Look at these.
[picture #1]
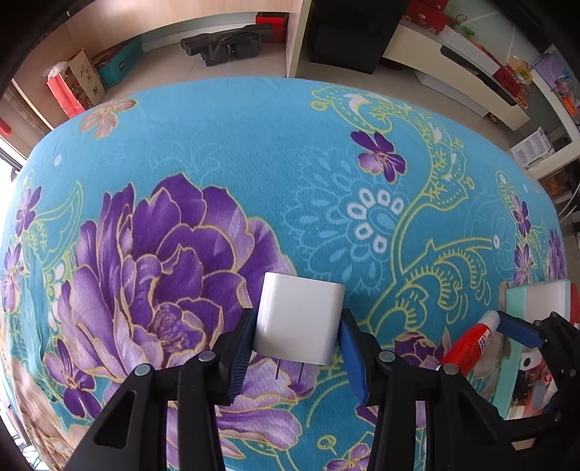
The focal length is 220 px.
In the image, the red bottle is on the right.
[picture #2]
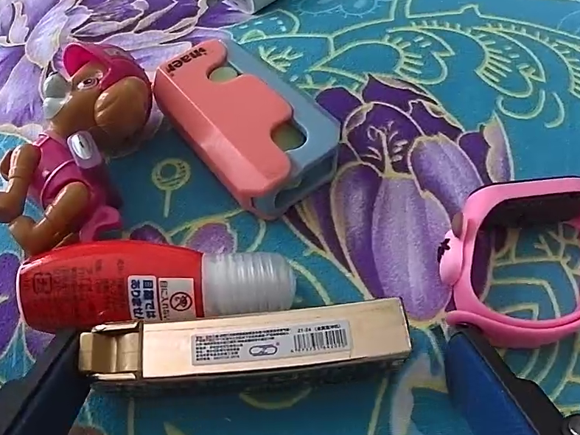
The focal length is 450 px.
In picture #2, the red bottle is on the left.
